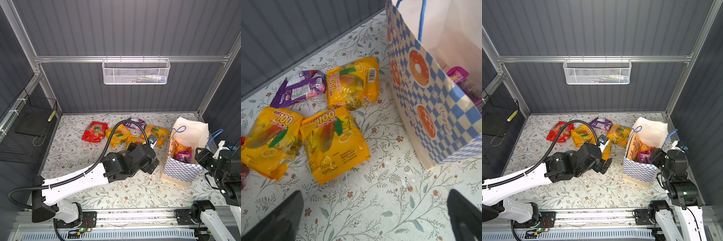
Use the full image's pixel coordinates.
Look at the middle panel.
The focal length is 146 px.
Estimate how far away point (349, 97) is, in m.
0.431
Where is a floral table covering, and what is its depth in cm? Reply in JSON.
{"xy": [380, 165], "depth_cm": 37.1}
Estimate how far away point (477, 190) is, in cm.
32.7
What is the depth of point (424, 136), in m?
0.233
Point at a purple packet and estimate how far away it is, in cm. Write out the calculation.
Position in the image: (301, 89)
Endpoints: (275, 95), (326, 77)
Span in pixels = sqrt((326 - 275)**2 + (95 - 77)**2) = 54 px
Physical span ~ 16.2 cm
Distance = focal length * physical span / span in pixels = 146 * 16.2 / 54 = 43.8 cm
